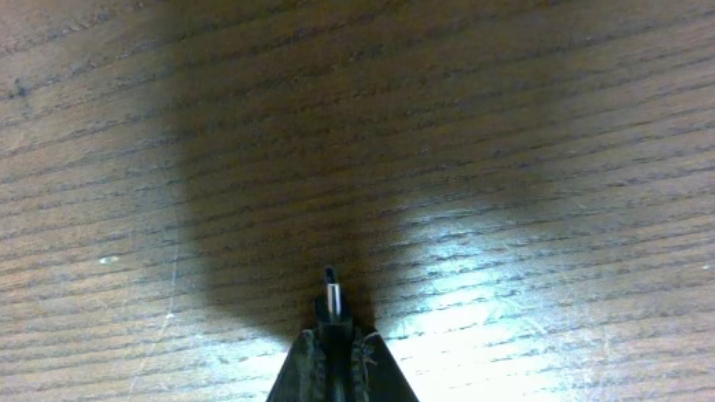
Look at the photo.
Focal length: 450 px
Tell me the distance between the camera and point column 201, row 357. 9.5 cm
How far does point column 56, row 139 lie from the point of view of this shot? 7.8 cm
How far does point column 136, row 294 lie from the point of view of this shot? 9.0 cm
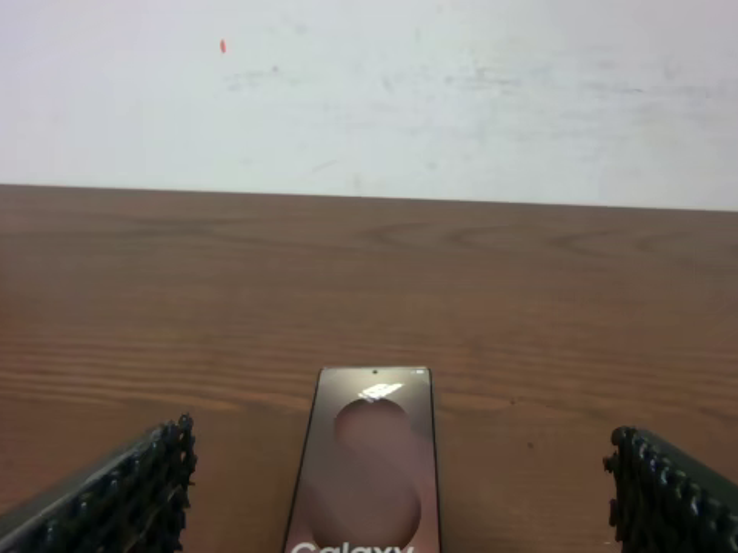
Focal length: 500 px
Tell me the distance between the camera and point column 568, row 129. 55.7 cm
How far does point column 598, row 417 lie from the point of view of this shot? 31.4 cm
How far does point column 31, row 174 lie from the point of view of this shot? 62.7 cm
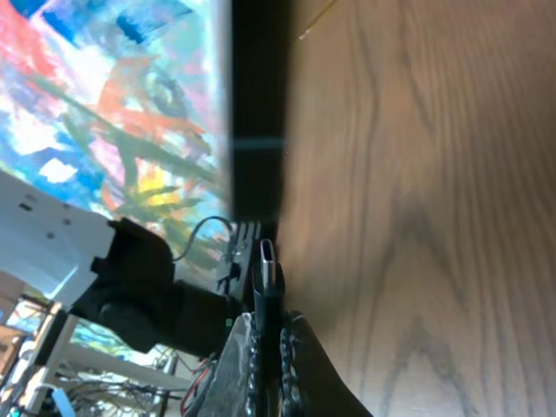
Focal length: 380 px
Tell me the distance between the camera and point column 24, row 379. 125.9 cm
How far does point column 49, row 396 lie from the point of view of this shot? 115.4 cm
How far does point column 80, row 344 lie from the point of view of this shot? 131.5 cm
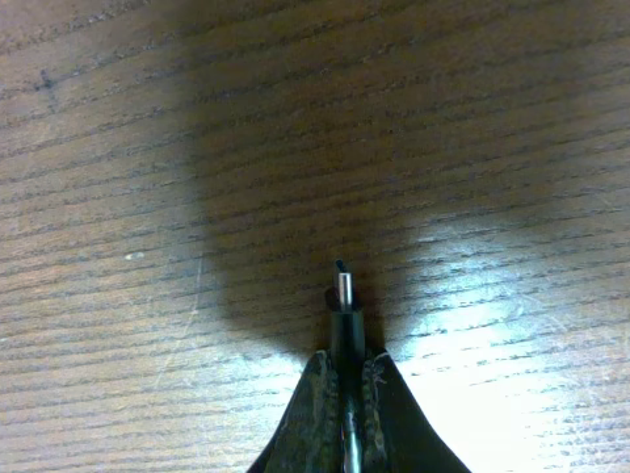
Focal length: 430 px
Tell me the distance between the camera and point column 565, row 76. 6.6 cm
How far does point column 456, row 262 lie from the point of view of this shot? 8.1 cm
How far does point column 486, row 314 lie from the point of view of this shot? 8.5 cm
